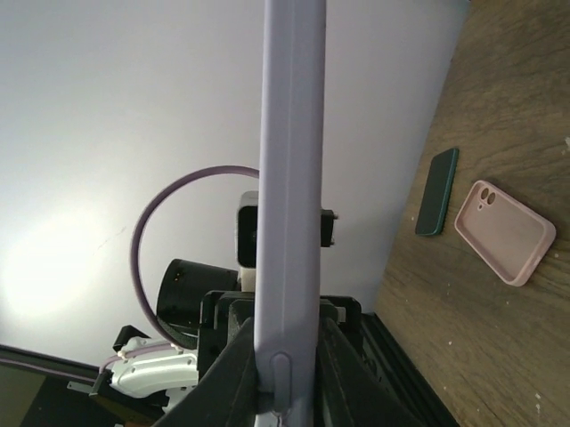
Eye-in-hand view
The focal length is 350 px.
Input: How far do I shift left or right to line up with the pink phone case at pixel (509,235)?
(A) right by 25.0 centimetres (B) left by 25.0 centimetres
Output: A
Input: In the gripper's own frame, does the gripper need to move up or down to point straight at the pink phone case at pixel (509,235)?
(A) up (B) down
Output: B
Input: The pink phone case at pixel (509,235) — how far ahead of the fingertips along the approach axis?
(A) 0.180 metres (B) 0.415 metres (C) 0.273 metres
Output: C
